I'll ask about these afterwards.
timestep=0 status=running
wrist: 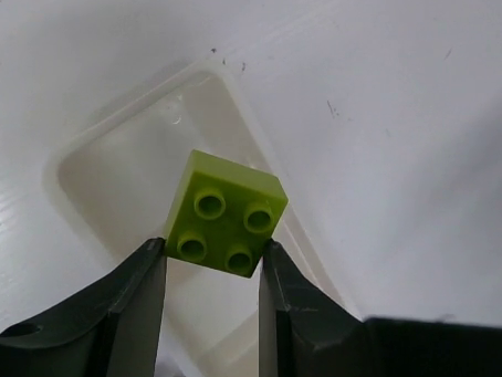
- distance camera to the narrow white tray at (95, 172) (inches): 9.1
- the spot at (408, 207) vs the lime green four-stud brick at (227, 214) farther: spot at (408, 207)
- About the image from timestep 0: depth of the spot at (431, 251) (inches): 14.4
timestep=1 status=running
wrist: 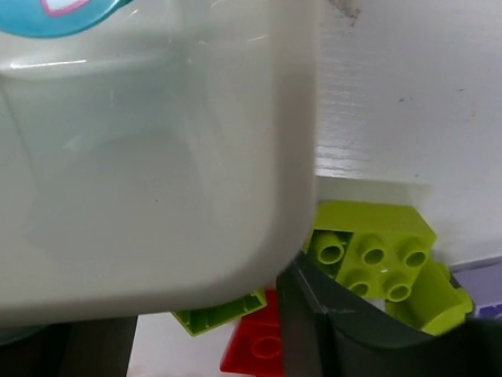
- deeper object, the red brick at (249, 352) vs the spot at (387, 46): red brick at (249, 352)
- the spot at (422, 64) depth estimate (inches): 5.6
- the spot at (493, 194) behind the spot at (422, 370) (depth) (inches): 5.4
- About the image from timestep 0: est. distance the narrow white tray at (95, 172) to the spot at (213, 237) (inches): 4.7
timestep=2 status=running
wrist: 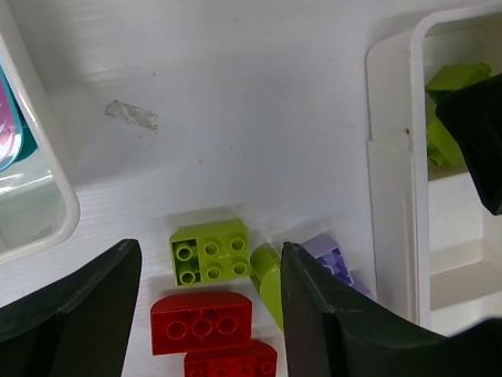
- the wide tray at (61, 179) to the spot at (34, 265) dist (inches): 4.9
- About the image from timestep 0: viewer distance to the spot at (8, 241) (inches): 8.5
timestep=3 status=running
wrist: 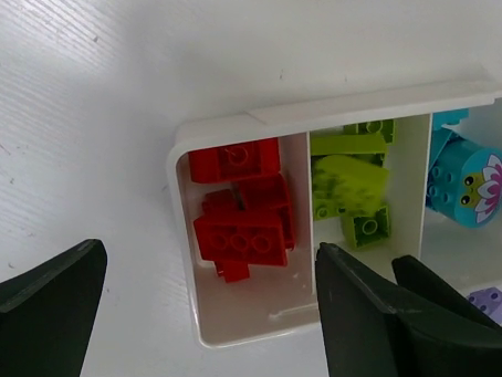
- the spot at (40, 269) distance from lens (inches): 4.4
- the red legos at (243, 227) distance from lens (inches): 11.4
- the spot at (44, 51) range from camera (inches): 10.9
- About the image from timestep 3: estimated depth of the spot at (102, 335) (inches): 14.1
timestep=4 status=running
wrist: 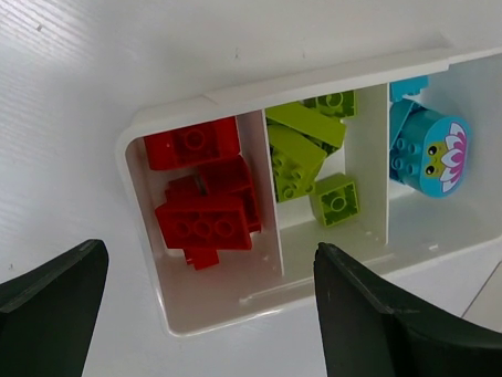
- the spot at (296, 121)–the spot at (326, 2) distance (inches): 3.8
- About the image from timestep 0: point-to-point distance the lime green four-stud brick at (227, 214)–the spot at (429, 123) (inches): 10.4
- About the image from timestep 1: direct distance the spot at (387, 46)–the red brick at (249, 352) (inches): 4.8
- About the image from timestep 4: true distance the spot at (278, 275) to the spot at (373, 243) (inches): 3.2
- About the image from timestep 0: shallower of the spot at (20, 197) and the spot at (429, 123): spot at (20, 197)
